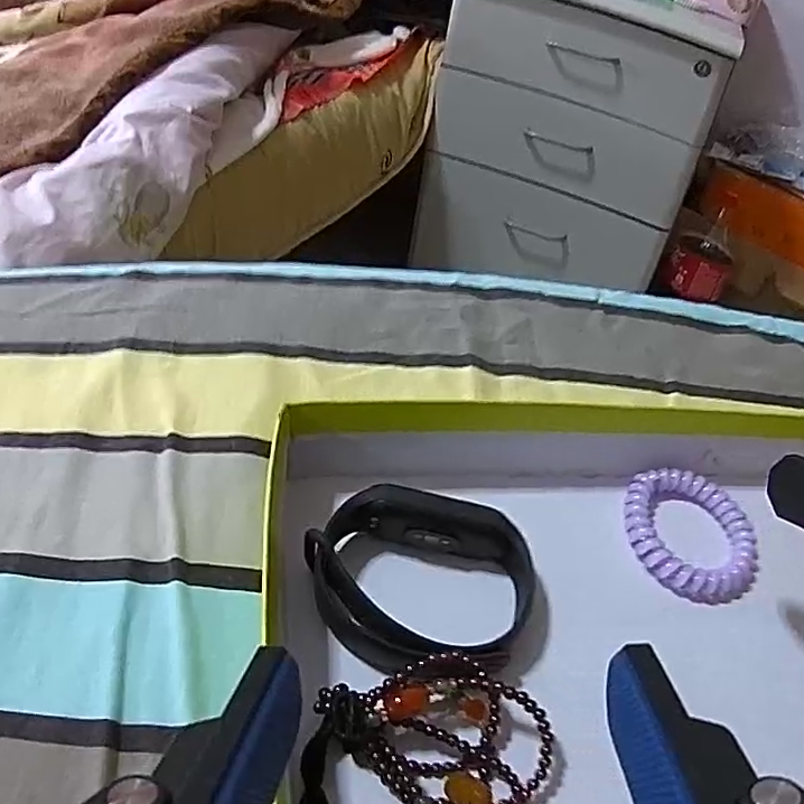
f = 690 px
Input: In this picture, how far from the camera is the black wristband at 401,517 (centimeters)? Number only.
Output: 20.3
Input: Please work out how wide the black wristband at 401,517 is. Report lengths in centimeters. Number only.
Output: 6.4
